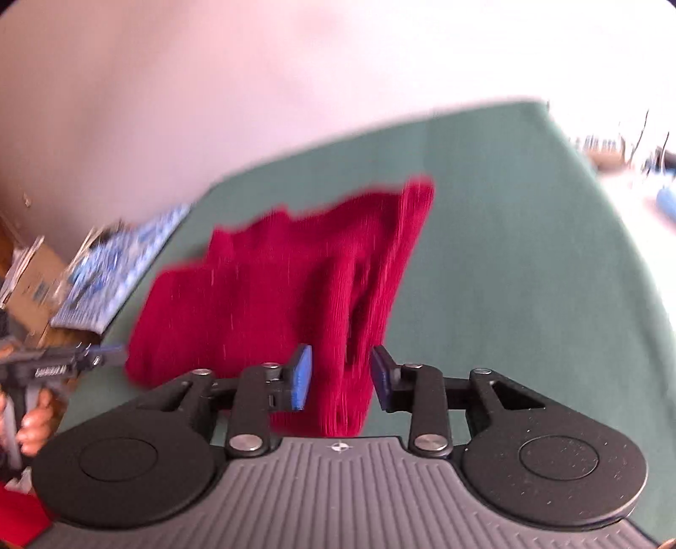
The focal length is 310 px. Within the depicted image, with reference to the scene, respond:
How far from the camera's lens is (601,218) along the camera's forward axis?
22.9 cm

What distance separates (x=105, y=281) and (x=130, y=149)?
395mm

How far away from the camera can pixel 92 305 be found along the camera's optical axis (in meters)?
0.592

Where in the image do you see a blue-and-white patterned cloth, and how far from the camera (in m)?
(118,270), 0.648 m

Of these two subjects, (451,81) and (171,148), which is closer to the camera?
(451,81)

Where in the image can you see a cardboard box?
(30,279)

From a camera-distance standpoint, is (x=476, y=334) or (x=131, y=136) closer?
(x=476, y=334)

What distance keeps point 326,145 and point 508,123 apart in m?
0.349

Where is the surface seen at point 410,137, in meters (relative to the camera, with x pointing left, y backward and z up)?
(-0.111, -0.478, 0.232)

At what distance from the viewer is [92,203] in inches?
36.63

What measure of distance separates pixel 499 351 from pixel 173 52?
0.795 meters

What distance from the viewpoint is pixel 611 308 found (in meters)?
0.178

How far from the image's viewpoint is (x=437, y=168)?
1.256 feet

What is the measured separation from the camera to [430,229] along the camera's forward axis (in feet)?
1.026

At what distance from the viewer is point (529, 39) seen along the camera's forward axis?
34.6 cm

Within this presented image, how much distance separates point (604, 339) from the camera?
6.58 inches

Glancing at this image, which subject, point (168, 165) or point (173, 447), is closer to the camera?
point (173, 447)

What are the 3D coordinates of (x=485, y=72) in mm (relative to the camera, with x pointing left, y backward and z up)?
(-251, -426, 364)

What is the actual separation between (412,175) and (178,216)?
619 millimetres
